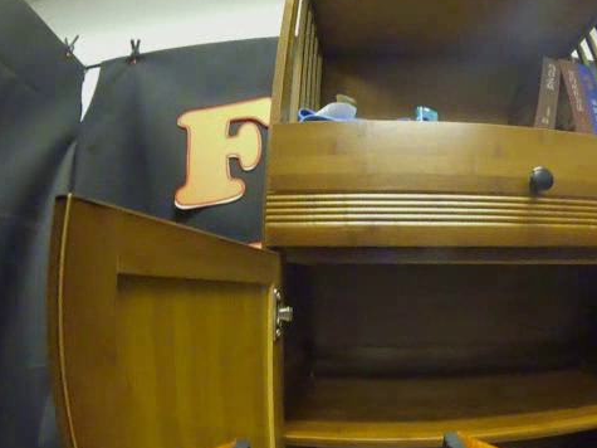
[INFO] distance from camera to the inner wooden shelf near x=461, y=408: 43.1 centimetres
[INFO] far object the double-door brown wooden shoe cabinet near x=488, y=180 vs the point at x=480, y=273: the point at x=480, y=273
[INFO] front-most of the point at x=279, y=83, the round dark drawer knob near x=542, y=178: the round dark drawer knob near x=542, y=178
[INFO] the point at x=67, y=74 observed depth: 97.9 centimetres
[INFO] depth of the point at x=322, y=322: 69.3 centimetres
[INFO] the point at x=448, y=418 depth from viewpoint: 39.7 centimetres
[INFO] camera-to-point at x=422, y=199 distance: 37.1 centimetres
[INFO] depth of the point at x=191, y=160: 96.7 centimetres
